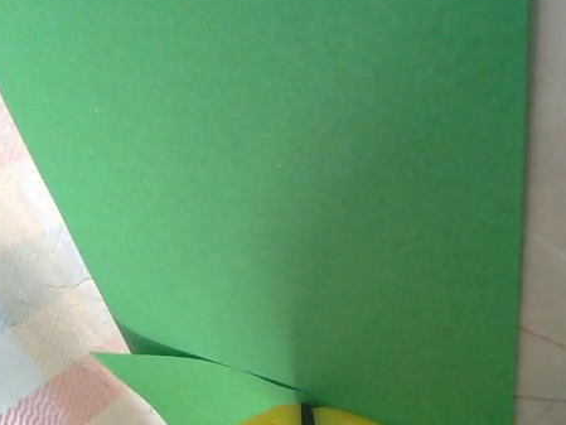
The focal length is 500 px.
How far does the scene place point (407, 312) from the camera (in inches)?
2.49

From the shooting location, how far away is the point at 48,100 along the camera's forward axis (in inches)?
3.91

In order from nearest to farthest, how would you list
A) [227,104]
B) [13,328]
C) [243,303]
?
1. [227,104]
2. [243,303]
3. [13,328]

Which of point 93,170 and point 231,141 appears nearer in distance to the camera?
point 231,141

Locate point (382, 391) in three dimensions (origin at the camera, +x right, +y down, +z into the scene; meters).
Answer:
(0.015, 0.028, 0.074)

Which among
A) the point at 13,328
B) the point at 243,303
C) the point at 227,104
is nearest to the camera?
the point at 227,104

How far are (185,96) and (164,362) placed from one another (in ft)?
0.242

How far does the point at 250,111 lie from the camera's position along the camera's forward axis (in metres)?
0.066

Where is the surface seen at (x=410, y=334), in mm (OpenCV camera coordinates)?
(17, 16, 65)

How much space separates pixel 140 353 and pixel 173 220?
6.3 centimetres

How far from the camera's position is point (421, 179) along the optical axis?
0.053m

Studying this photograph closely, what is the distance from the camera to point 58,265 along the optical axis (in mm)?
145

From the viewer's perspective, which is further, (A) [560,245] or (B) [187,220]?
(B) [187,220]

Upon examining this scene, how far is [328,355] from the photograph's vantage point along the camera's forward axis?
79mm

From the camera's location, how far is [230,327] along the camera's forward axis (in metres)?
0.096

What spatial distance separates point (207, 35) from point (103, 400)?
0.165 m

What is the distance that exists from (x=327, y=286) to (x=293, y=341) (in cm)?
1.7

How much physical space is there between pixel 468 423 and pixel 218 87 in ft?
0.186

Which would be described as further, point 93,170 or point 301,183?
point 93,170

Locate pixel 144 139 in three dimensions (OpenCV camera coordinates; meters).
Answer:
(-0.023, -0.012, 0.084)

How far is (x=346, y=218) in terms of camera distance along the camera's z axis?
63mm

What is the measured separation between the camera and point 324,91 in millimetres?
56

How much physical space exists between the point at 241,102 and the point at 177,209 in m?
0.029
